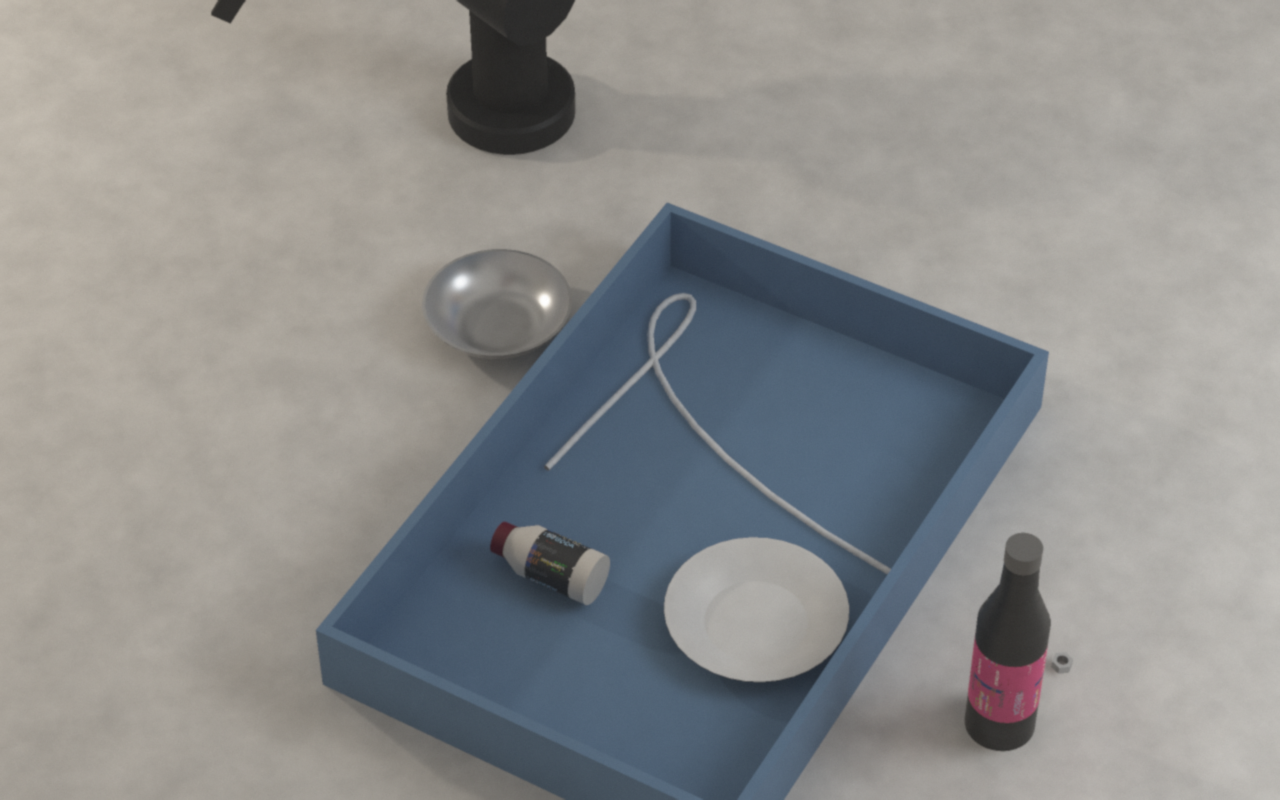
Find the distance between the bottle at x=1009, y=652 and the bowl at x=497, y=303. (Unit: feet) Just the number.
2.3
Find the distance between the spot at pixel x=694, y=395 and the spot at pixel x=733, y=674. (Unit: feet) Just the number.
1.1
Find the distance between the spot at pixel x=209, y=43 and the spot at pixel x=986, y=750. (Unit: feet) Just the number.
3.9
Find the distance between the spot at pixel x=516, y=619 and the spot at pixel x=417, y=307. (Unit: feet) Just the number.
1.3
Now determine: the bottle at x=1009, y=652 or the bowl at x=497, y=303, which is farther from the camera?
bowl
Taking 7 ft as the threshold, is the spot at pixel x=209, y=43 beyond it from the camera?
yes
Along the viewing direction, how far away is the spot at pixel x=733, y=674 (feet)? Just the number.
8.5
